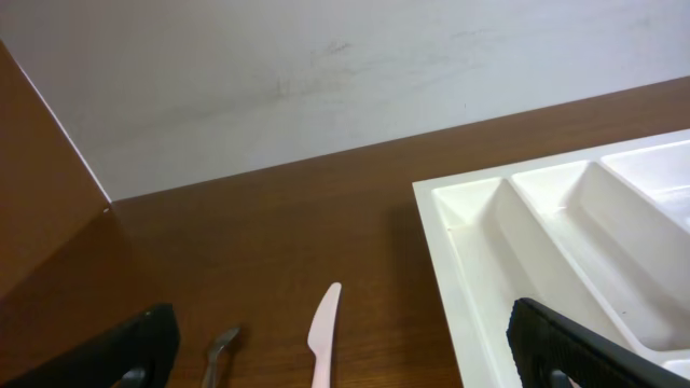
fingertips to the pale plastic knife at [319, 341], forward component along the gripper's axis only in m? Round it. 0.14
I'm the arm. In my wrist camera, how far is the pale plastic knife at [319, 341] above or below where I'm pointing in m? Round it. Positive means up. -0.16
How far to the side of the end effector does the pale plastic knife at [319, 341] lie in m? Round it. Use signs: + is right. -0.02
